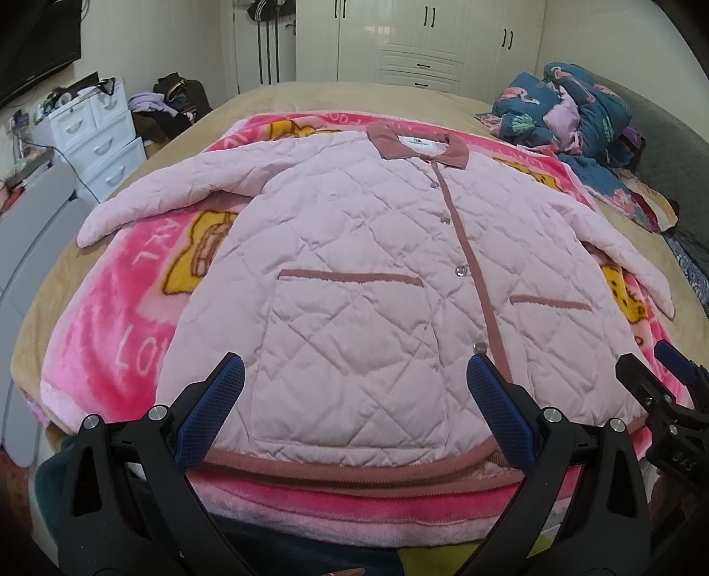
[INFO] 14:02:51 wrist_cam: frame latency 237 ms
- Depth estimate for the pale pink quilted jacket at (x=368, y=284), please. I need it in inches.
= 10.3
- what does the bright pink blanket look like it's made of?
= soft plush fleece
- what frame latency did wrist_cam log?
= 237 ms
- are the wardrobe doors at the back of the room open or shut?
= The wardrobe doors are shut.
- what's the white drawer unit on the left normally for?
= storing clothes and small items
